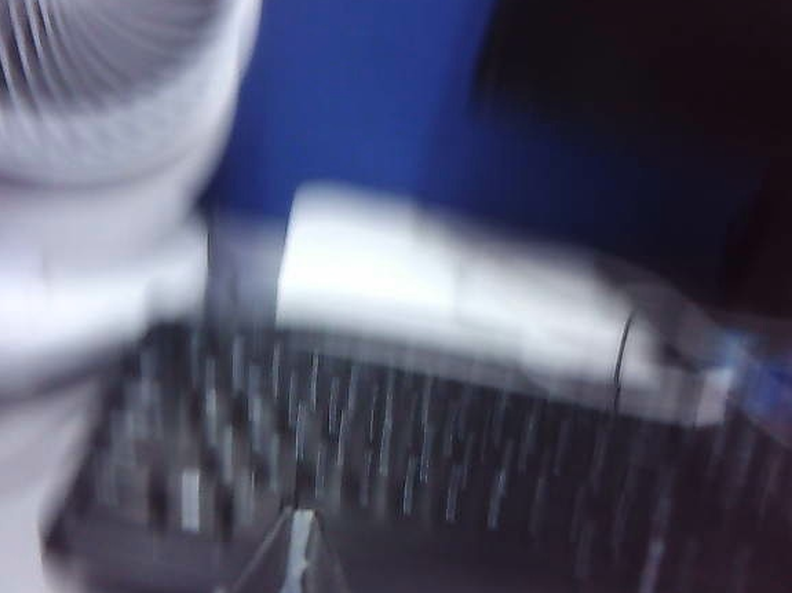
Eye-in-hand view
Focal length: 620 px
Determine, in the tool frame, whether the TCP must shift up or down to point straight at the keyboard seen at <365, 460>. down
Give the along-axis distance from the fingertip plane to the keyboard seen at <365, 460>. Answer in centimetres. 13
